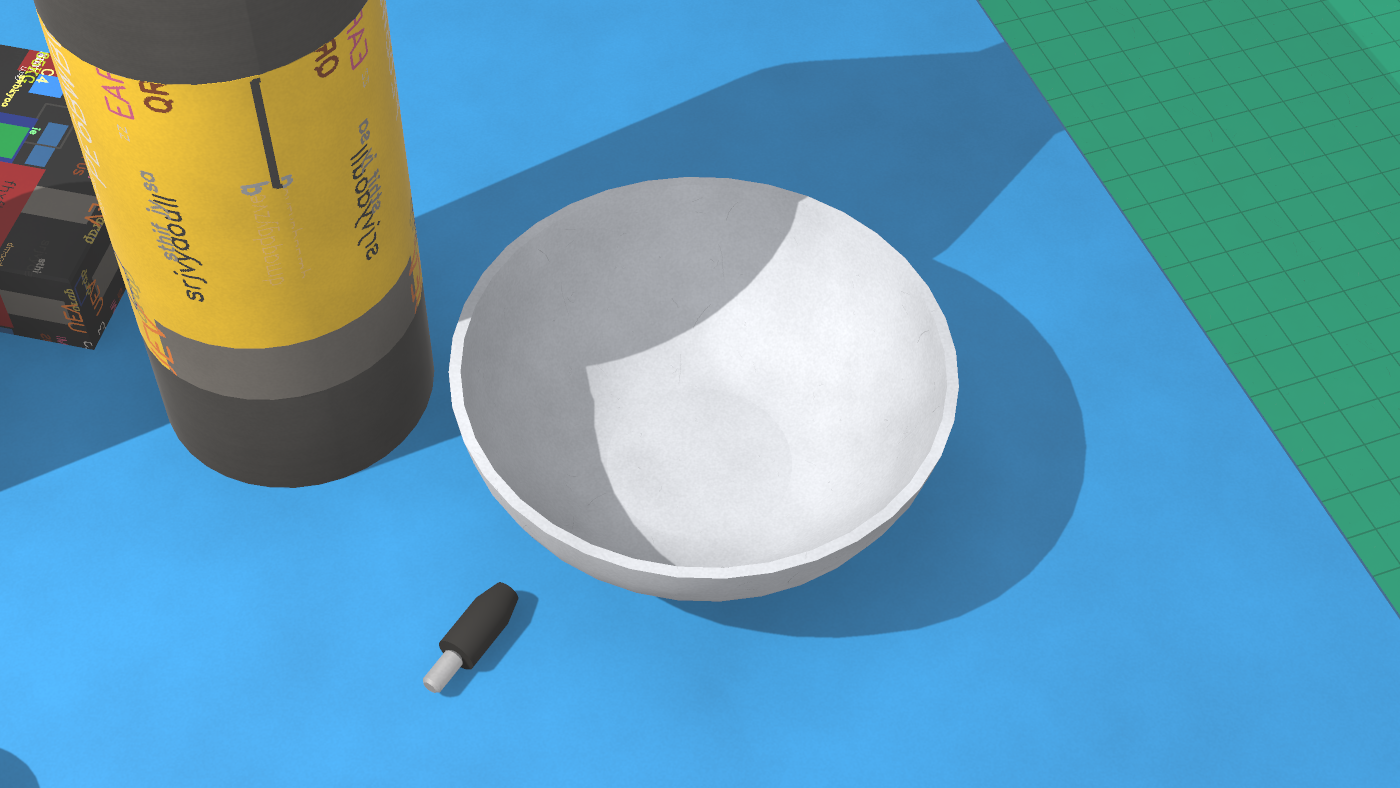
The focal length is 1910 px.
From where this photo was taken, how far away is the plug at (472,634)?
The camera is 49 cm from the plug at (472,634).
Which one's further back, point (1114,333) or point (364,290)?
The more distant is point (1114,333).
Let me know the depth of point (550,499).
The depth is 51 cm.
Of point (386,434) and point (1213,10), which is a longer way from the camera?
Point (1213,10) sits farther back.
How far into the scene is the bowl at (703,386), counting from the camera?
54 cm.
Where along the depth axis is point (882,136), counting from the camera?
61 cm or so.
Give me the depth of point (574,547).
Depth: 46 cm.
